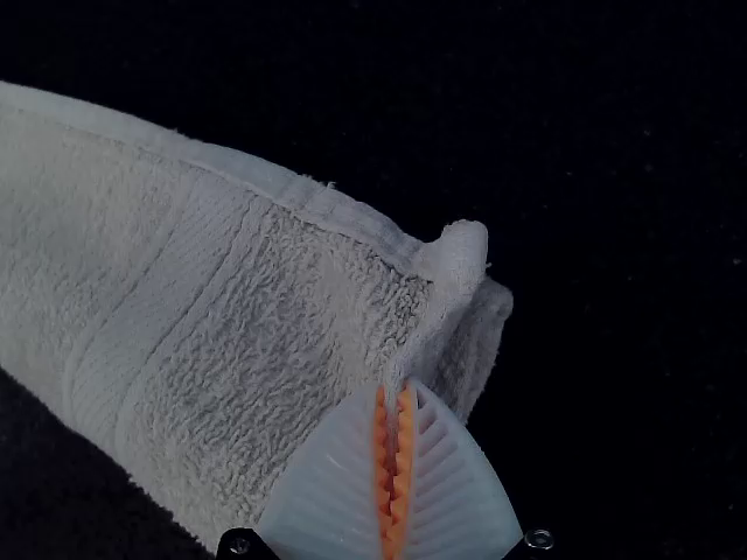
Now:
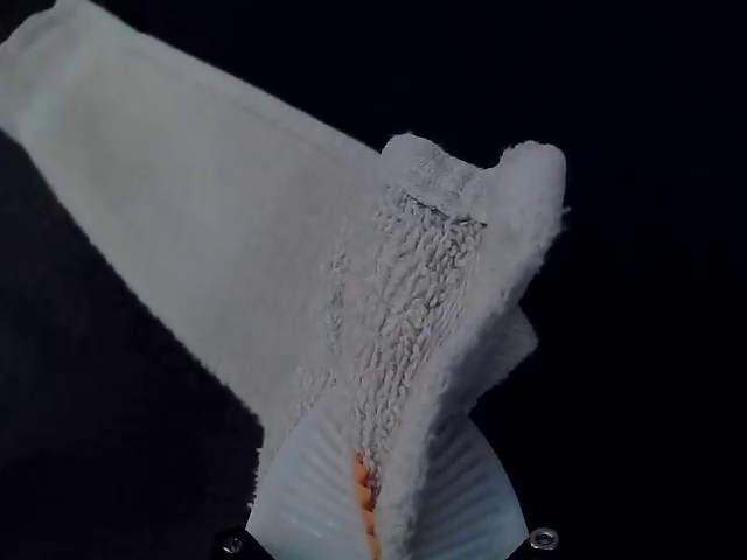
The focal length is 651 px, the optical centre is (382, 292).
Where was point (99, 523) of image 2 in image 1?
out of view
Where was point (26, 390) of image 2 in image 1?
out of view
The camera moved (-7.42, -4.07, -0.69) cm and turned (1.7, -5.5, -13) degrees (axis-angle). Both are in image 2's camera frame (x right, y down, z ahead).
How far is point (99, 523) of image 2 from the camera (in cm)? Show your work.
Match in image 1: out of view, so can't triangulate
Depth by eye ≈ 25.4 cm
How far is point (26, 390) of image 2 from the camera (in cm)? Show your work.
Match in image 1: out of view, so can't triangulate
Depth by eye ≈ 29.2 cm
